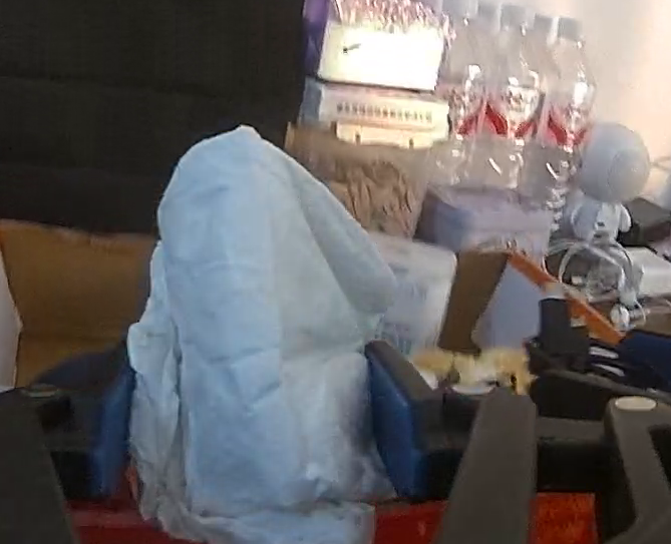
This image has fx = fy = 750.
camera to point (243, 198) distance pls
(in cm) Number only.
12.6
please estimate depth for point (265, 495)
(in cm) Number only.
11.6
Ranking point (476, 24) and point (270, 257) by distance from the camera, which comes out farther?
point (476, 24)
Which of point (30, 467) and point (369, 107) is at the front, depth-wise?
point (30, 467)
At what distance from the camera does point (327, 163) appear, in cm? Number only.
57.7
